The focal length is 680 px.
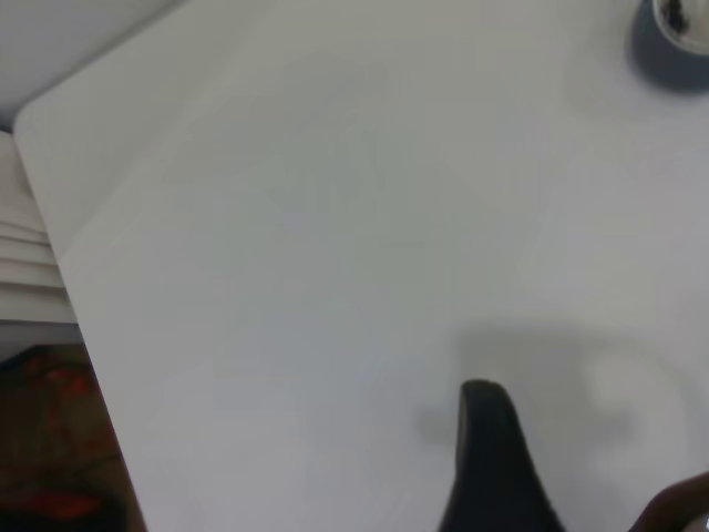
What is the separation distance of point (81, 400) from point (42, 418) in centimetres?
11.2

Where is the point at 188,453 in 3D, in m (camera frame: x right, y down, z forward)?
(-0.162, 0.169, 0.641)

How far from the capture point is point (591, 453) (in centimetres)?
54.7

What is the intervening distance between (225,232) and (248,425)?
183mm

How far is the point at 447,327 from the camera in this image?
586 mm

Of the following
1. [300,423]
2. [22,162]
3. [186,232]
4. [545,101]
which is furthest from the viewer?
[22,162]

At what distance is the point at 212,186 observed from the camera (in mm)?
656

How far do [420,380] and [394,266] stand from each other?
103 millimetres

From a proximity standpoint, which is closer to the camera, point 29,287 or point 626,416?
point 626,416

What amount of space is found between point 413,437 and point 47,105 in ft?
1.657

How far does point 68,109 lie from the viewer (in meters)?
0.706

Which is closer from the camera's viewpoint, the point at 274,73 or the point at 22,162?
the point at 274,73

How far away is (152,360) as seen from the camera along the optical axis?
0.659m

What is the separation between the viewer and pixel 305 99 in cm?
63.7

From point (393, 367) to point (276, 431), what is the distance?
0.125 meters

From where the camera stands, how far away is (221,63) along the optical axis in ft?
2.174

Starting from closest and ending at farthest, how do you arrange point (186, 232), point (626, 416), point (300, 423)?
point (626, 416)
point (300, 423)
point (186, 232)

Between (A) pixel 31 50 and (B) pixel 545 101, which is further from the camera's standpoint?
(A) pixel 31 50

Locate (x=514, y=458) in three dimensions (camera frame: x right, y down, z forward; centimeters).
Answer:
(2.2, 2.6, 9.7)

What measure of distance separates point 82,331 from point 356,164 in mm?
322

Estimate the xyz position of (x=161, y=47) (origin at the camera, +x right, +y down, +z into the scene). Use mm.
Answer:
(-200, -226, 682)

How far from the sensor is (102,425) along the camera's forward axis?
157.5 cm

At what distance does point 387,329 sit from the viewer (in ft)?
1.969
